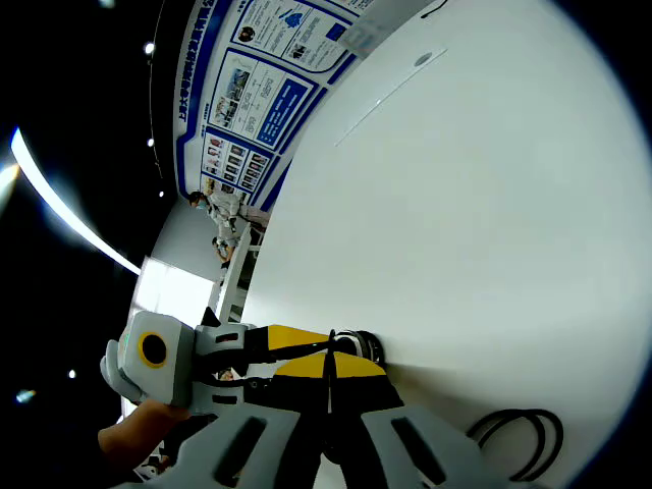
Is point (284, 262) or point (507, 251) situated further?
point (284, 262)

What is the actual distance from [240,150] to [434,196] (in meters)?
3.01

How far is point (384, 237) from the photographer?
175 mm

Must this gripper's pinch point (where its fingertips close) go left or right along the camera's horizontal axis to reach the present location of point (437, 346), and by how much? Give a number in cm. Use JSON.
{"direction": "right", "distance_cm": 5.4}

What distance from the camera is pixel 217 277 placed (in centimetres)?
370.7

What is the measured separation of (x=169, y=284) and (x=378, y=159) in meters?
4.32

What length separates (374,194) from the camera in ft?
0.70

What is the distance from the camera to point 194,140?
7.554ft

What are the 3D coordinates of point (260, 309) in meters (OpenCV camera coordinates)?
(-0.155, 0.125, 0.449)

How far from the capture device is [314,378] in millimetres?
81

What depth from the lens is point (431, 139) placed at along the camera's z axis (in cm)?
15.8

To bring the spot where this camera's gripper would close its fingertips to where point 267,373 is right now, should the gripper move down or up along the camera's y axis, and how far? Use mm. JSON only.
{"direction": "down", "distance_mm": 128}

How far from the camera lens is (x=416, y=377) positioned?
0.330ft

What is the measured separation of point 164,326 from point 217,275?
162.74 inches

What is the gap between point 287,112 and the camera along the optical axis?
1.95 meters

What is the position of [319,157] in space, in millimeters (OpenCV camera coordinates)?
(-26, -227, 479)

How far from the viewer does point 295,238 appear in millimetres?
395

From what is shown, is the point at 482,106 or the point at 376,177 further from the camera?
the point at 376,177

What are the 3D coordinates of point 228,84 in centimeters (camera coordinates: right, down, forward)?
(-107.2, -178.5, 156.9)

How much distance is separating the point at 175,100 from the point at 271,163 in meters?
1.68

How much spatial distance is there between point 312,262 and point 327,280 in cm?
6.2

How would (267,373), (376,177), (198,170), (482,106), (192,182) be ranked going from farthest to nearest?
1. (192,182)
2. (198,170)
3. (267,373)
4. (376,177)
5. (482,106)

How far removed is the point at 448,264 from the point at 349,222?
0.459ft

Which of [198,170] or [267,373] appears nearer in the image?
[267,373]

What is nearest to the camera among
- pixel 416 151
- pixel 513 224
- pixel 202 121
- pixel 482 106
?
pixel 513 224

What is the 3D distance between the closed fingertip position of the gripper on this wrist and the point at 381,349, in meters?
0.03

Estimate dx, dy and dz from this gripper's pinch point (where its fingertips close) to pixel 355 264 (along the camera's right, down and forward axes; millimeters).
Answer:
(19, -51, 73)
